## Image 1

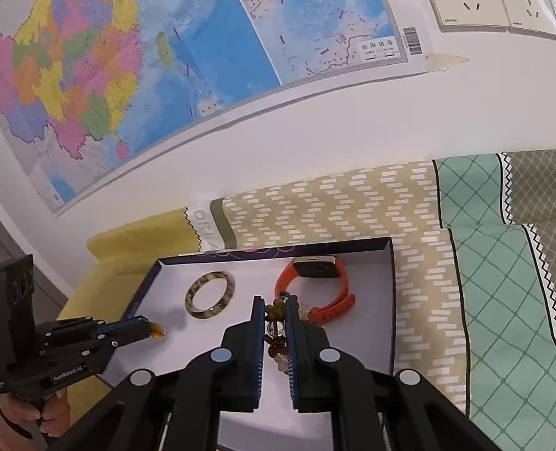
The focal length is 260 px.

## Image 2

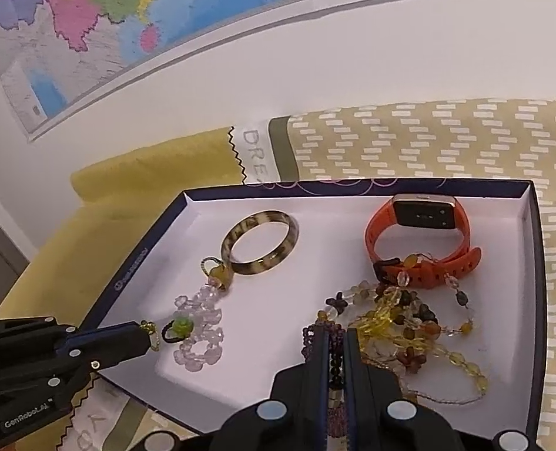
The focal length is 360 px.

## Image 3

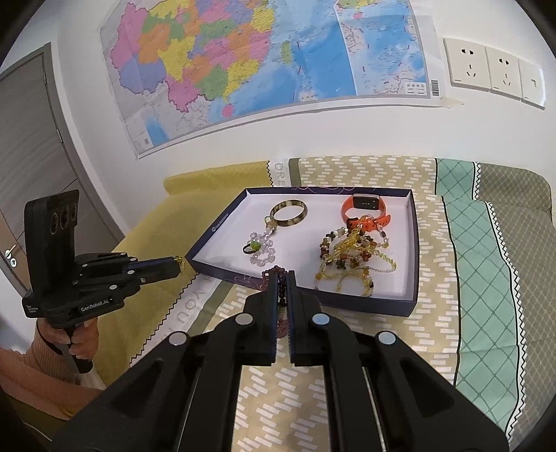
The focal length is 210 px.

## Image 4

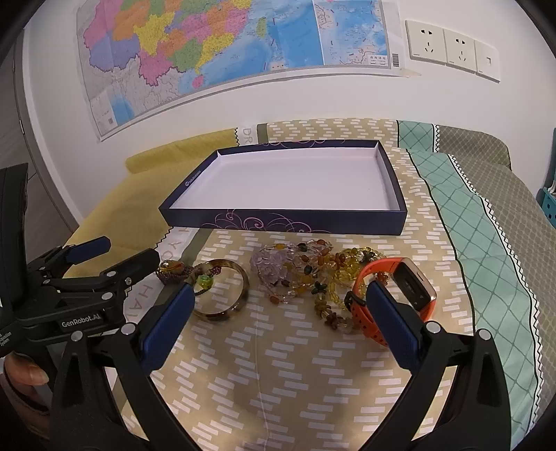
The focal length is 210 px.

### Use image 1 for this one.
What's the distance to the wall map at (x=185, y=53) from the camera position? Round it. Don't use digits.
Twenty-four centimetres.

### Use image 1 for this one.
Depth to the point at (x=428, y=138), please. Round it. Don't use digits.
Twenty-four centimetres.

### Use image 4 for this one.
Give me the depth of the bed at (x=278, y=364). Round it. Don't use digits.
Thirteen centimetres.

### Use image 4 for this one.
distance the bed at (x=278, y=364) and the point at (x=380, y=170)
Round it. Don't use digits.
Twenty-eight centimetres.

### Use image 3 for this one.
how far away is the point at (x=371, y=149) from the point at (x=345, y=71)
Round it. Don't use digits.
Fifteen centimetres.

